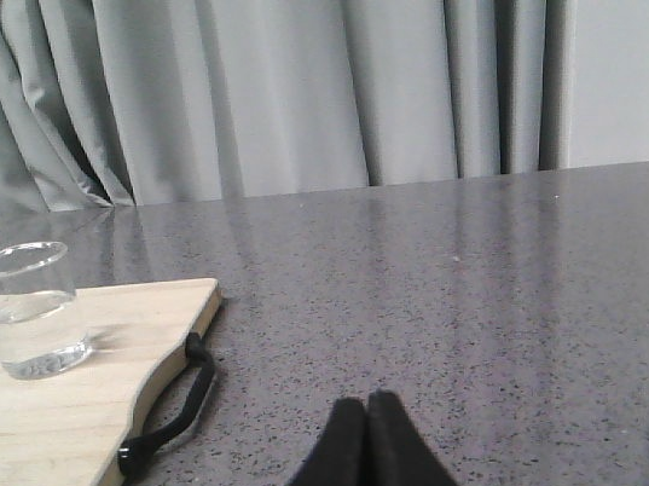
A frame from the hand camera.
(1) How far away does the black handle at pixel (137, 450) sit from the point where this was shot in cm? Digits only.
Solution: 25.5
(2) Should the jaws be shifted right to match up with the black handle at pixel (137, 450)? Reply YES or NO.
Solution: NO
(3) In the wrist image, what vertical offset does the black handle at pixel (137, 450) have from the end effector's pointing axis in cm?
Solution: down: 8.8
